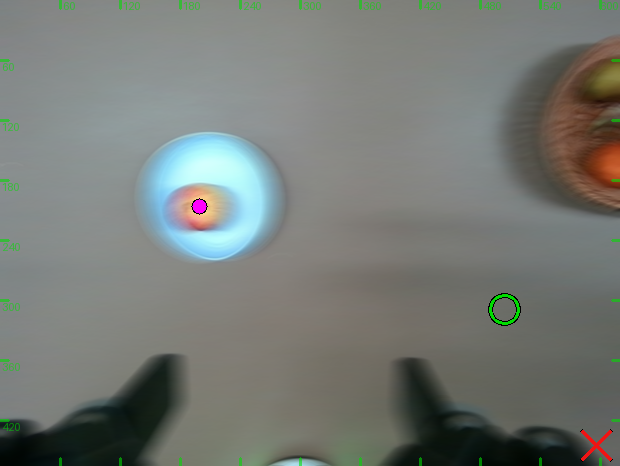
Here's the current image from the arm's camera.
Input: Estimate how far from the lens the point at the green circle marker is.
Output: From where the picture was taken, the point at the green circle marker is about 0.649 m away.
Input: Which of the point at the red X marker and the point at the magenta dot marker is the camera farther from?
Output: Of the two, the point at the red X marker and the point at the magenta dot marker, the farther is the point at the red X marker.
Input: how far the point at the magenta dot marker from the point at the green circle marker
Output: The vector from the point at the magenta dot marker to the point at the green circle marker has a length of 0.536 m.
